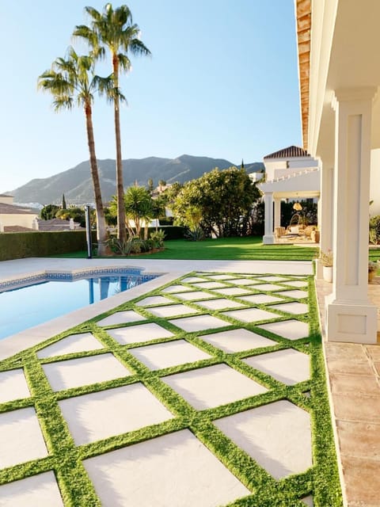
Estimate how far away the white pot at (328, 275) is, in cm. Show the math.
Endpoints: (327, 266), (327, 282)
Real size ≈ 32.2 cm
Size in the image = 282 - 266 = 16 px
Focal length ≈ 360 px
Distance = focal length × real size / size in the image = 360 × 32.2 / 16 = 724.5 cm
